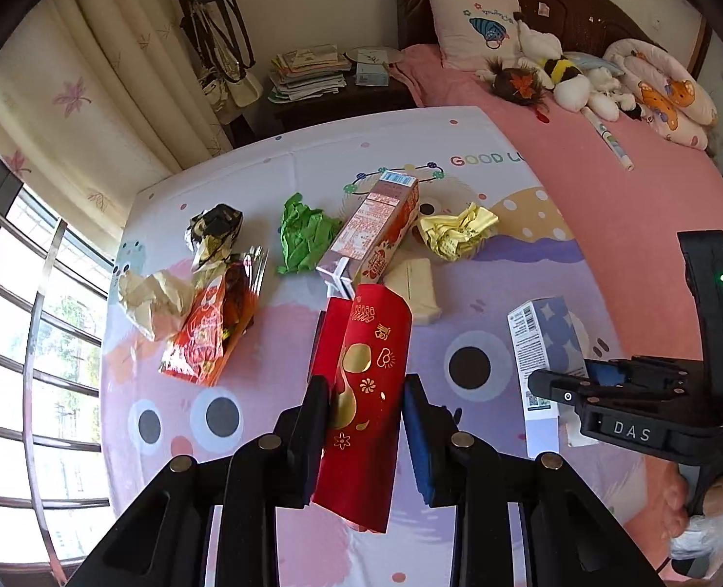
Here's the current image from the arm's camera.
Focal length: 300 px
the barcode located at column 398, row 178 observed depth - 29.1 centimetres
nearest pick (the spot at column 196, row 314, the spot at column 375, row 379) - the spot at column 375, row 379
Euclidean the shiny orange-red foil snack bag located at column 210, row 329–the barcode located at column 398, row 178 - 24.0 centimetres
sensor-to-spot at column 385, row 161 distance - 37.9 centimetres
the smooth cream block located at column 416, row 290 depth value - 26.5 centimetres
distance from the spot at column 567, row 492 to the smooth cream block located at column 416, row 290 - 22.3 centimetres
